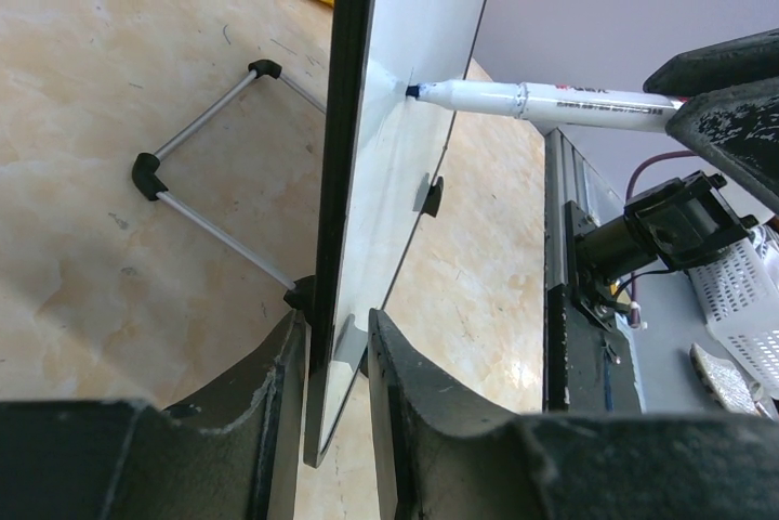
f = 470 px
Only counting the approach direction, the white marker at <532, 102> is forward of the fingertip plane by 3.2 centimetres.
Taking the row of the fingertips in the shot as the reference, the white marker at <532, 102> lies above it.
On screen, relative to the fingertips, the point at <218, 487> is lower.
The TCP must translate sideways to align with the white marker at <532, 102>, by 5.3 centimetres to the right.
